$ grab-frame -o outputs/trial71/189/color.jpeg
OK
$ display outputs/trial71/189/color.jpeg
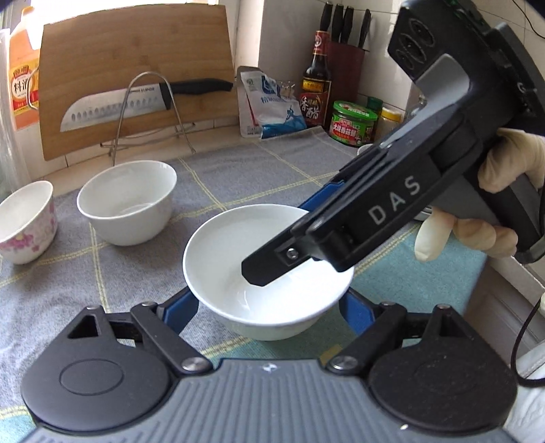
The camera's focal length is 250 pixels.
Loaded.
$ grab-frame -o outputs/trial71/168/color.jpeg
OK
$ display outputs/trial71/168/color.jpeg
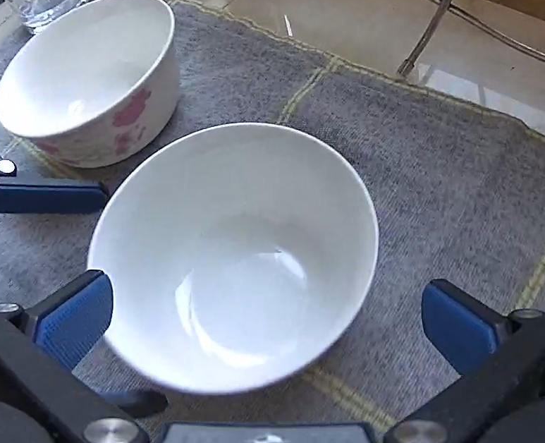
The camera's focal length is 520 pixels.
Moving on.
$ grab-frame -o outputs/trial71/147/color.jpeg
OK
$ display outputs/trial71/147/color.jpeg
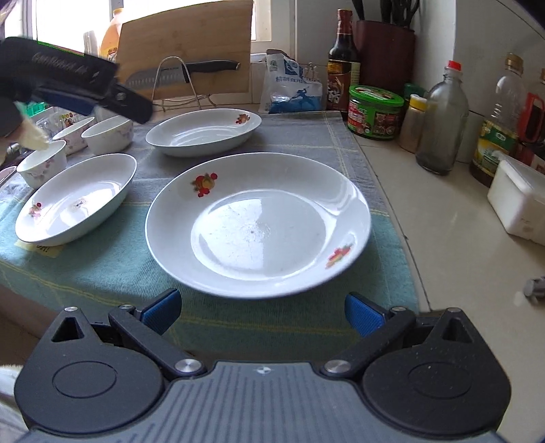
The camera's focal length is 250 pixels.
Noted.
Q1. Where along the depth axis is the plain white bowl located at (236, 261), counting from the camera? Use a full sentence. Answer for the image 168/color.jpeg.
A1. The depth of the plain white bowl located at (236, 261) is 194 millimeters.

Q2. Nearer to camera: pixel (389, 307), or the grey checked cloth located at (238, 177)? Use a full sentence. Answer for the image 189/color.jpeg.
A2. Of the two, pixel (389, 307) and the grey checked cloth located at (238, 177), the one nearest the camera is pixel (389, 307).

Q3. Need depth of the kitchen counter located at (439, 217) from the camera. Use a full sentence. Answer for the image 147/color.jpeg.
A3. In camera coordinates, the kitchen counter located at (439, 217) has a depth of 231 millimeters.

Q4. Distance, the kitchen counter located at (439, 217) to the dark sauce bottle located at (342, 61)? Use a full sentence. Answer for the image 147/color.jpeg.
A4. The kitchen counter located at (439, 217) and the dark sauce bottle located at (342, 61) sit about 345 millimeters from each other.

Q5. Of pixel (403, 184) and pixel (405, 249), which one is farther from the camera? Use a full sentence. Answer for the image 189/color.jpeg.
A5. When pixel (405, 249) and pixel (403, 184) are compared by camera distance, the farther is pixel (405, 249).

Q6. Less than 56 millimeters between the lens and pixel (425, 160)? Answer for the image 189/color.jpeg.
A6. no

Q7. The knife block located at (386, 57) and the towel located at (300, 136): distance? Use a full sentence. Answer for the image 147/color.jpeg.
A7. The Euclidean distance from the knife block located at (386, 57) to the towel located at (300, 136) measures 264 millimeters.

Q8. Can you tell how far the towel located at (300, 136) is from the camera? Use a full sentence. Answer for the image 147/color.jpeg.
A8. Seen from the camera, the towel located at (300, 136) lies at a depth of 382 millimeters.

